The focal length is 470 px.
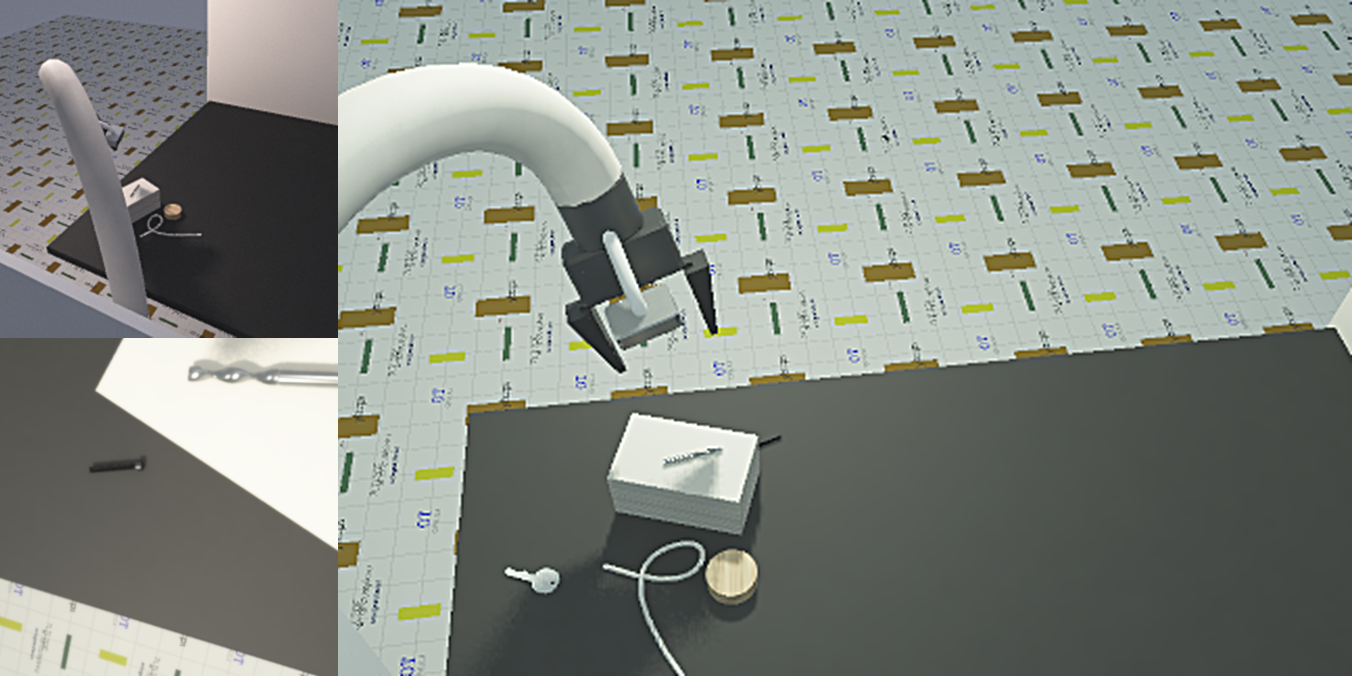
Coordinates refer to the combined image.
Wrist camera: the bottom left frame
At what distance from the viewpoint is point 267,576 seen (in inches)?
10.10

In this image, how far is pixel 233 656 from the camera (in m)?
1.084

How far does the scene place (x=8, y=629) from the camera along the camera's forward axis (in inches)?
49.84

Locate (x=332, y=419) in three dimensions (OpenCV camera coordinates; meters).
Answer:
(0.062, -0.033, 0.175)

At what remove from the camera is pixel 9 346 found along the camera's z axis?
11.62 inches

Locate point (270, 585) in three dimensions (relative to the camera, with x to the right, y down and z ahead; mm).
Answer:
(57, 44, 256)

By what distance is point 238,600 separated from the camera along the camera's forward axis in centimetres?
26.3

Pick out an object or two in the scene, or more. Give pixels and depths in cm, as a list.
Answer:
- bolt (117, 468): 27.4 cm
- box (309, 437): 17.8 cm

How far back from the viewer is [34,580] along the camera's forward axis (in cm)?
30.2

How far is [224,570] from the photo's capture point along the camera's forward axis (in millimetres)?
264

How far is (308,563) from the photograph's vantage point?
0.249 m
